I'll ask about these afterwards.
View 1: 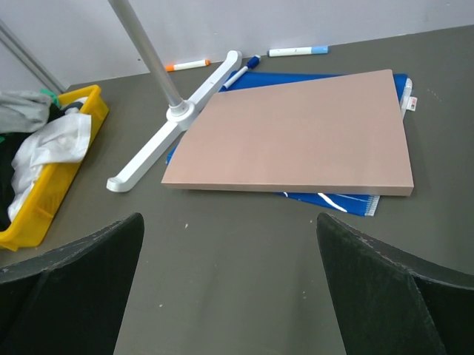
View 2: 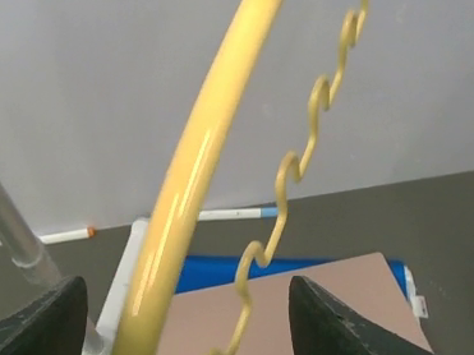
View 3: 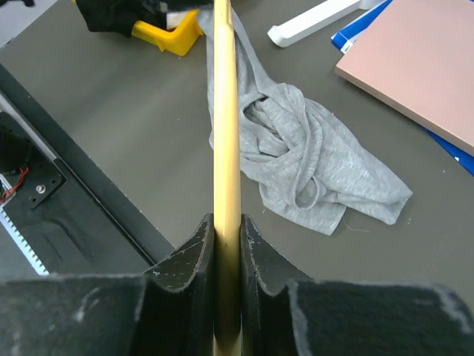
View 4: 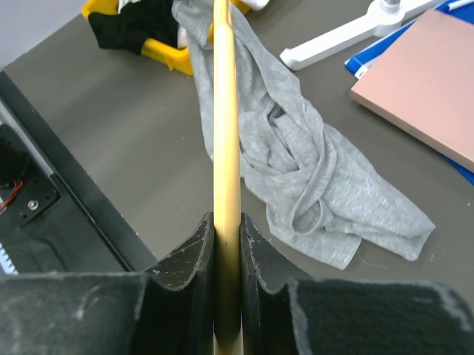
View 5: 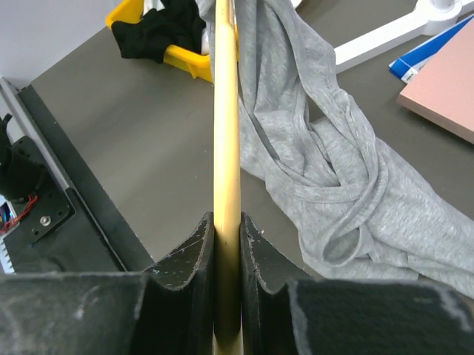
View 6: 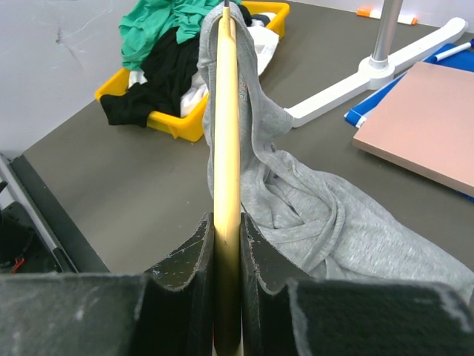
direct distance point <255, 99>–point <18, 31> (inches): 24.1
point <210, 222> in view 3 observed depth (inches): 5.0
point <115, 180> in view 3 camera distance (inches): 18.0
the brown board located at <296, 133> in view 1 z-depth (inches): 15.8
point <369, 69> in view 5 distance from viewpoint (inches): 16.1
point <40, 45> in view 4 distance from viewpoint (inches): 23.1
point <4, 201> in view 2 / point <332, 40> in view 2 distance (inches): 13.7
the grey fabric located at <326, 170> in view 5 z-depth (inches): 10.8
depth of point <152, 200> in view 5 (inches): 15.5
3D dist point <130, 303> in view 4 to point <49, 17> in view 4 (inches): 31.8
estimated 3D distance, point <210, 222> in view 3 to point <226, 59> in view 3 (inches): 3.2
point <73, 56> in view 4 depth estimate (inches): 21.9
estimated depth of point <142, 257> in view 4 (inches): 15.6
